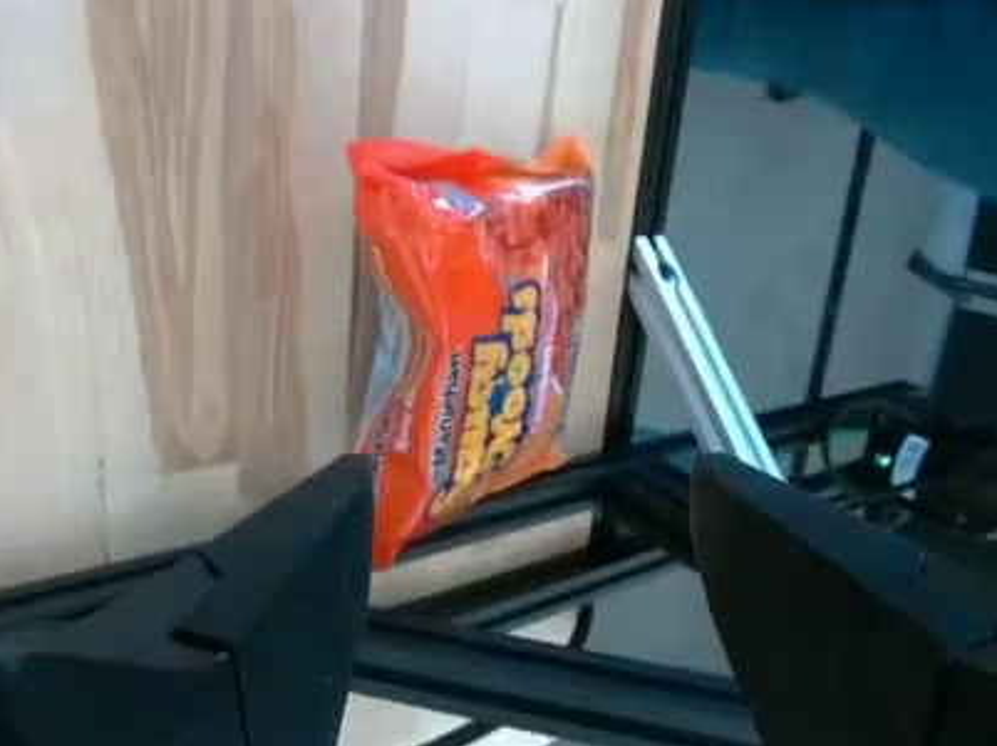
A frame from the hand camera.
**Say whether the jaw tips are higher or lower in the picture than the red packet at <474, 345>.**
lower

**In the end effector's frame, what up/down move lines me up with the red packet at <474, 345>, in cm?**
down by 3.0

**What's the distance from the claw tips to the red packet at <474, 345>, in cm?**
14.8

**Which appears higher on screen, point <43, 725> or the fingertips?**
the fingertips

